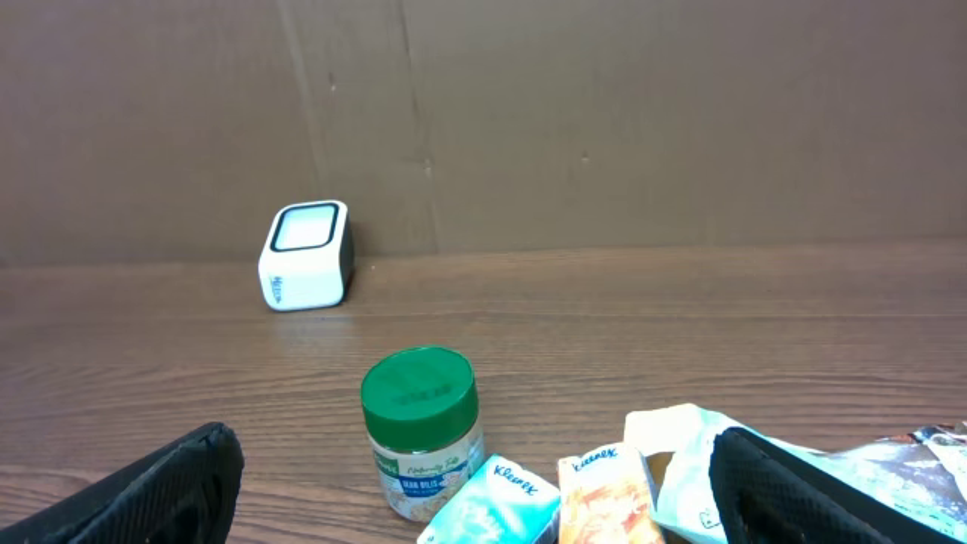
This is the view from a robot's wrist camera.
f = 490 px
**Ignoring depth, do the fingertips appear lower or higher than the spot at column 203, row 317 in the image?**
lower

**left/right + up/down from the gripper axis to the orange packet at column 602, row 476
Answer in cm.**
right 6.7 centimetres / down 14.5 centimetres

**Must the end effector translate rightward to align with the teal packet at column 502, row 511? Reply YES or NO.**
YES

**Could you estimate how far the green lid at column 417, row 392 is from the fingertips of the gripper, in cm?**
~17.9 centimetres

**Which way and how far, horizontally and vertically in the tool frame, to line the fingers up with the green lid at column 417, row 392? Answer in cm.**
left 3.4 centimetres / down 10.1 centimetres

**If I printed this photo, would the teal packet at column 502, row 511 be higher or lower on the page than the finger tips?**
lower

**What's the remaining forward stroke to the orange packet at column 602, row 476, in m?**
~0.127 metres

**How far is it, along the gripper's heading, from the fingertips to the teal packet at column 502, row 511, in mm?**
~110 millimetres

